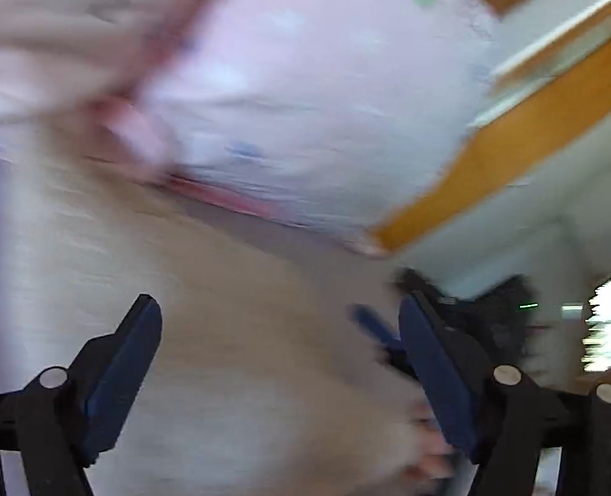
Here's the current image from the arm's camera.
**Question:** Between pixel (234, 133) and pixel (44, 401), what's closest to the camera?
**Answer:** Pixel (44, 401), by the look of it.

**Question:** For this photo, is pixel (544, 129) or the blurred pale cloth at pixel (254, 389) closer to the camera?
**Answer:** The blurred pale cloth at pixel (254, 389) sits closer.

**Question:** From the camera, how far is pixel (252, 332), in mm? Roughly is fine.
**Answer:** That's 312 mm.

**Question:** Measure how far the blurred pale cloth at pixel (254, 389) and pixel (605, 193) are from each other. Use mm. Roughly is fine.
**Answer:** About 4040 mm.

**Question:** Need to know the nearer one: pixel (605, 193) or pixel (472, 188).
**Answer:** Pretty sure it's pixel (472, 188).

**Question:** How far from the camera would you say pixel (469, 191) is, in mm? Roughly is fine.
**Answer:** 1595 mm, roughly.

